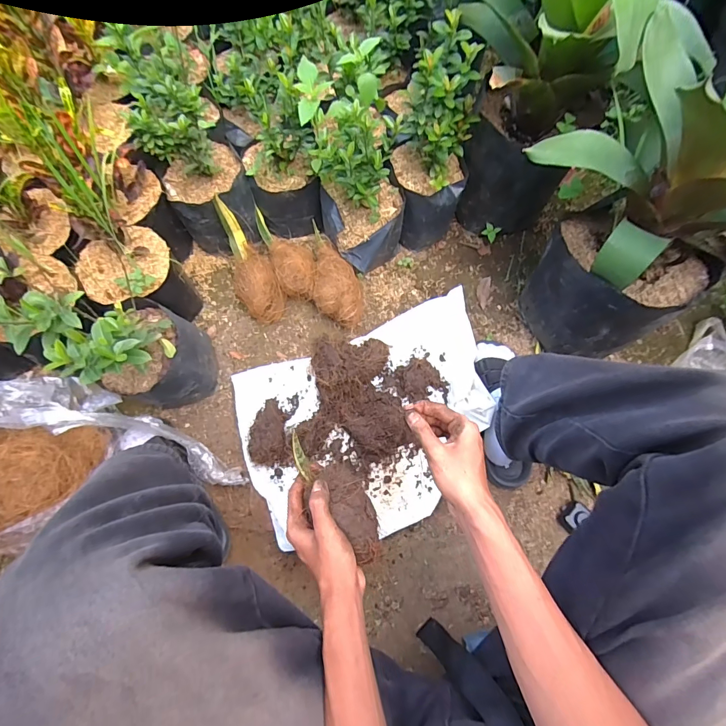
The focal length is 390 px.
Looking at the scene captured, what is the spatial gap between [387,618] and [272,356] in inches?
19.45

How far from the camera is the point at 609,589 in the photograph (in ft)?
1.013

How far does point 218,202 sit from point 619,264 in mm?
652

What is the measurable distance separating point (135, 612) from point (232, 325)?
0.628 metres

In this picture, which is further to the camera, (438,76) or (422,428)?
(438,76)

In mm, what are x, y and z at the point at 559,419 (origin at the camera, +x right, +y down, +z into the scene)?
(232, 67, 459)

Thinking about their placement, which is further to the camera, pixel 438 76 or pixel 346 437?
pixel 346 437

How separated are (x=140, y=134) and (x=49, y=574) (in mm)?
626

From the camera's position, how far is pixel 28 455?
530 millimetres

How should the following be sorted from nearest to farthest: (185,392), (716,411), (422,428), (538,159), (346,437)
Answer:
(716,411) < (422,428) < (538,159) < (185,392) < (346,437)

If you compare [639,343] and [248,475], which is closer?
[248,475]

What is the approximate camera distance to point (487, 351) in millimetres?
738

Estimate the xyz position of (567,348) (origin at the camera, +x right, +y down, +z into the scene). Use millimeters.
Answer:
(371, -27, 707)

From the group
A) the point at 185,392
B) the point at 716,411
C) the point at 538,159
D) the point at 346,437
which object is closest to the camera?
the point at 716,411

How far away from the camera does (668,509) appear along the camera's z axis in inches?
10.89

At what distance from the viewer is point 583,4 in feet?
1.724

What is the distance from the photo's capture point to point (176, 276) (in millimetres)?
669

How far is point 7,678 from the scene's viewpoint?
17.9 cm

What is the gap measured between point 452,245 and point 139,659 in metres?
0.847

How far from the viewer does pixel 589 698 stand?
295 millimetres

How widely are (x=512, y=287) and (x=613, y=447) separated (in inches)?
21.48

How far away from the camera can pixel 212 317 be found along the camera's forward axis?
2.568 ft

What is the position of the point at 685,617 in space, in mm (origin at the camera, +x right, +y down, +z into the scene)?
(217, 172, 263)
